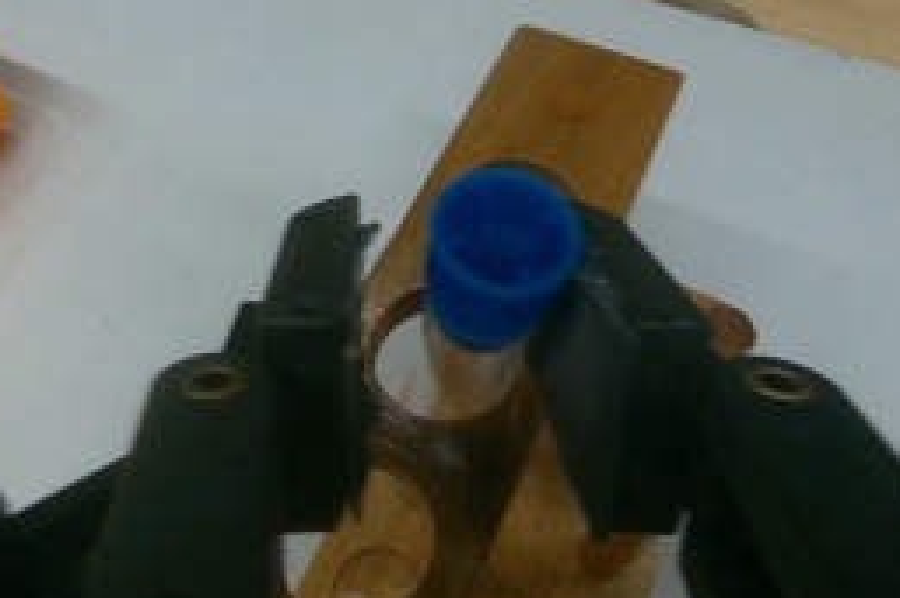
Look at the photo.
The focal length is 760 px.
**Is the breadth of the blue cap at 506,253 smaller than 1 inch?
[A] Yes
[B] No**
A

